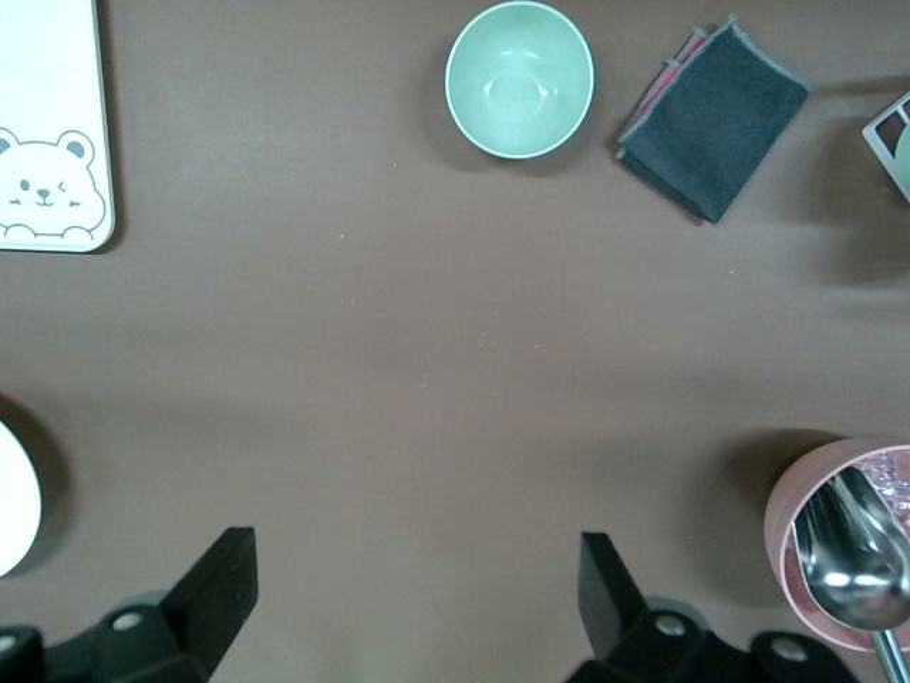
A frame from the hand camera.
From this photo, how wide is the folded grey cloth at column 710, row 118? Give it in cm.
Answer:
It measures about 12.0 centimetres.
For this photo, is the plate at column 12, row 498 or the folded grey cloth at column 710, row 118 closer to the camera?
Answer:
The folded grey cloth, I think.
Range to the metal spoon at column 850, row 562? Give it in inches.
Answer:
The depth is 19.7 inches.
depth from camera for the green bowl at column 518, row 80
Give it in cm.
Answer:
Its depth is about 48.7 centimetres.
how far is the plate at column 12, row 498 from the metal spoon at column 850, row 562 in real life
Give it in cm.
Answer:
I'd say 82.5 centimetres.
